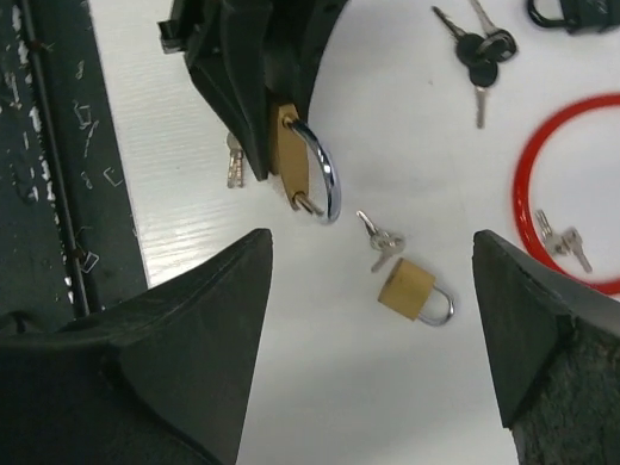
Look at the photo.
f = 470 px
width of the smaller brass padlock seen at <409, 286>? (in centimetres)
Just about 3.6 centimetres.
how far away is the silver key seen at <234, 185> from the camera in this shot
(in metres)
Around 0.333 metres.
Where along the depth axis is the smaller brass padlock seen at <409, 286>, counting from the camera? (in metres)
Close to 0.345 metres.
